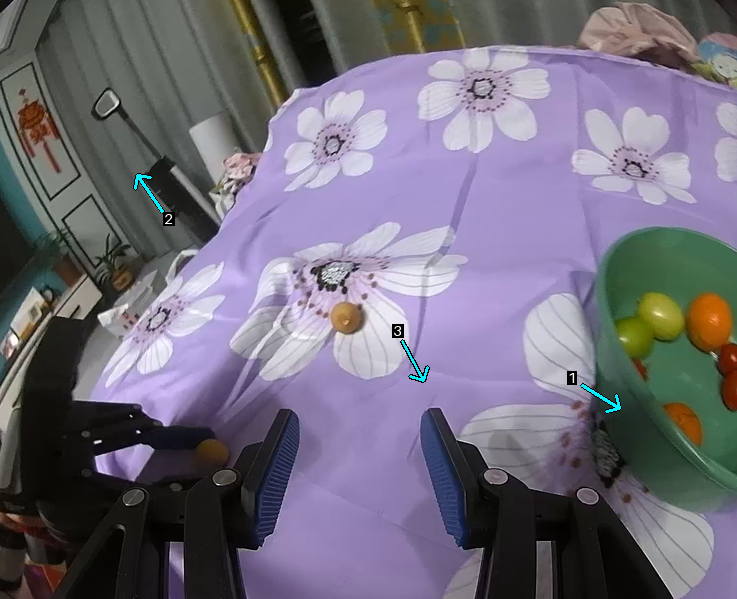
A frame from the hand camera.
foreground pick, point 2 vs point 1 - point 1
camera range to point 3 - 22.4 centimetres
